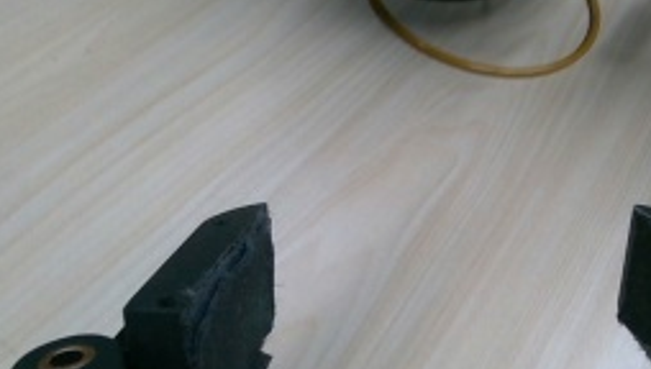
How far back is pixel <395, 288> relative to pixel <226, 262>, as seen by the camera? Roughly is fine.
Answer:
About 0.16 m further away.
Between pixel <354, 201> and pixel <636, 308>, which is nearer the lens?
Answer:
Pretty sure it's pixel <636, 308>.
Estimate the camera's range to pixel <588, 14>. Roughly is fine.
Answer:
Maybe 0.36 m.
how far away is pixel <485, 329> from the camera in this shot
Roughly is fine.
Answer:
About 0.24 m.
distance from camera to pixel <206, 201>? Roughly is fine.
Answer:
Looks like 0.27 m.
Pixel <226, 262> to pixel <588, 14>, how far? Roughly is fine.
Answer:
My estimate is 0.36 m.
